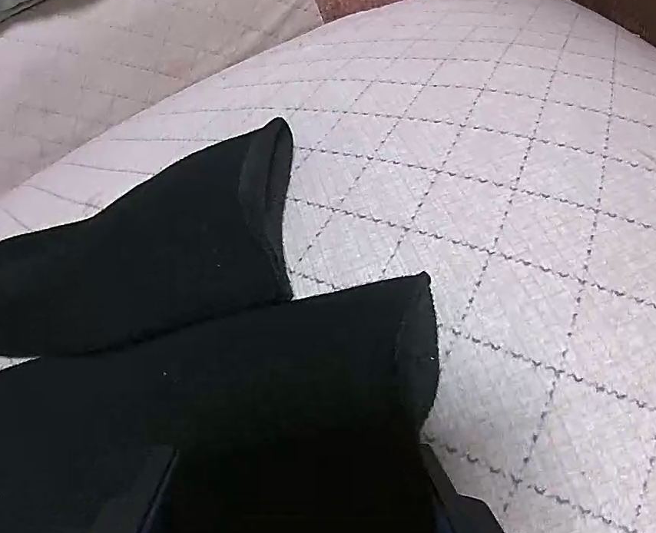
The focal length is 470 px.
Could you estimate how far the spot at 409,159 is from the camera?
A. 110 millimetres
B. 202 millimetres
B
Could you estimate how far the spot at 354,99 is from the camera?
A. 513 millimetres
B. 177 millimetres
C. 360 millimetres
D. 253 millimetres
D
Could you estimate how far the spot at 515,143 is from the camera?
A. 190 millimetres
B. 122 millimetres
A
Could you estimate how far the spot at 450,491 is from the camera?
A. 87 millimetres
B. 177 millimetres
A
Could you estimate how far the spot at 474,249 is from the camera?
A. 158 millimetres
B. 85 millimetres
A
